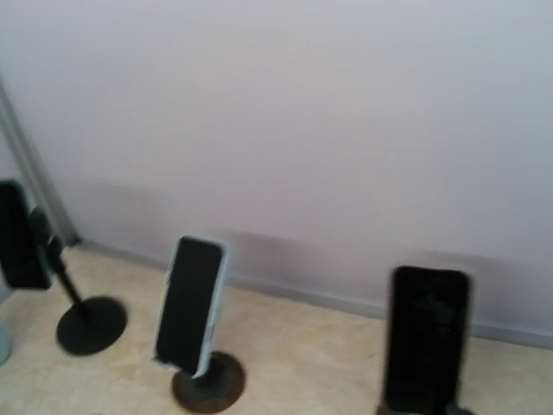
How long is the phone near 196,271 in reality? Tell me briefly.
Maybe 14.4 centimeters.
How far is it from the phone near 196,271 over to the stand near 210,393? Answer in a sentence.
They're about 15.3 centimeters apart.
